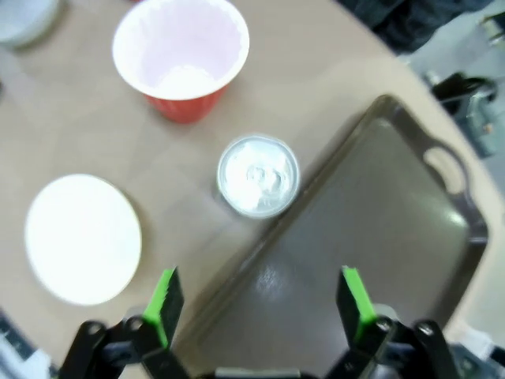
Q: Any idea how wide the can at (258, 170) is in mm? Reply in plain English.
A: In reality, the can at (258, 170) is 51 millimetres wide.
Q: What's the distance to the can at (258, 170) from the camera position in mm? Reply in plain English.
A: The camera is separated from the can at (258, 170) by 174 millimetres.
